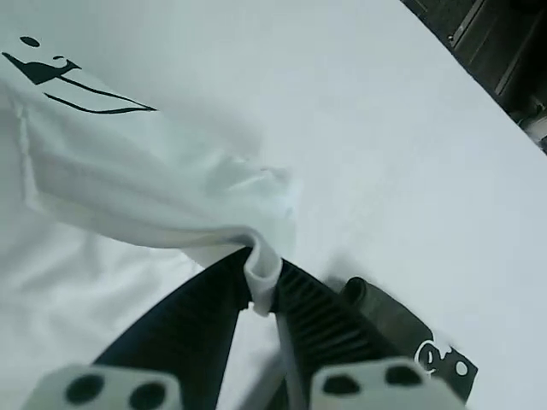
**What distance is point column 533, row 372 from the camera at in inches? Number only.**
15.1

**Distance of point column 238, row 278 from the lens in inches? Number only.**
4.7

**How far do you reckon point column 238, row 278 is from point column 202, row 97 in inches? Number only.**
8.2

**Could you estimate how far point column 519, row 242 is from the camera in inches? Number only.**
15.1

